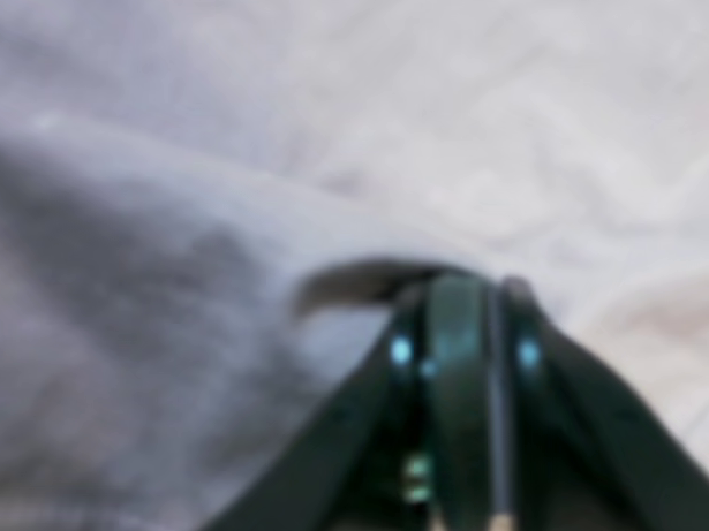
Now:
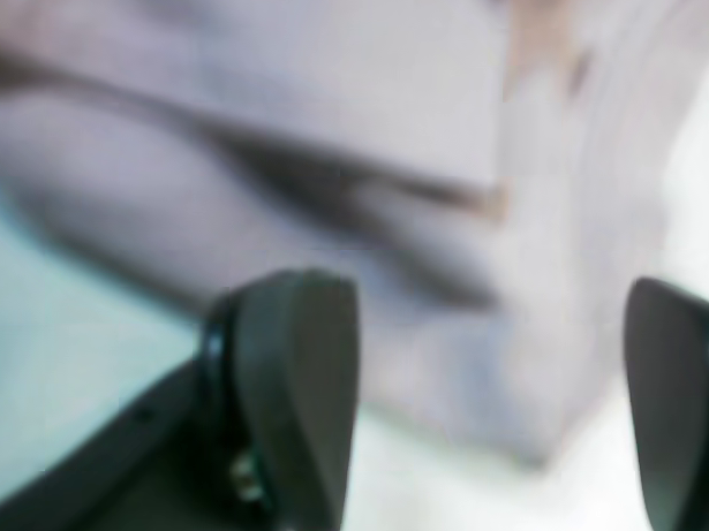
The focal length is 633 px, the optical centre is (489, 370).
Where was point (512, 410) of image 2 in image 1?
out of view
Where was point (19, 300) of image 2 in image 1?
out of view
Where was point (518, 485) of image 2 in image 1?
out of view
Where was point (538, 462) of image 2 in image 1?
out of view
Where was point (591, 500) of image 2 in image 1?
out of view
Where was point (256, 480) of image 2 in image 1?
on the gripper
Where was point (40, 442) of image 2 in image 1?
out of view
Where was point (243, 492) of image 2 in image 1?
on the gripper
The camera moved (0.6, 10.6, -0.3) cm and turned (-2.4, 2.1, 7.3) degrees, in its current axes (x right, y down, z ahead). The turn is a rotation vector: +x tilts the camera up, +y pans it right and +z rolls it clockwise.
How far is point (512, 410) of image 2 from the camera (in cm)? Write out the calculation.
Match in image 1: out of view, so can't triangulate
Depth ≈ 17.6 cm
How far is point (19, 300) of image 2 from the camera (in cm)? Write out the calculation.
Match in image 1: out of view, so can't triangulate
Depth ≈ 13.8 cm
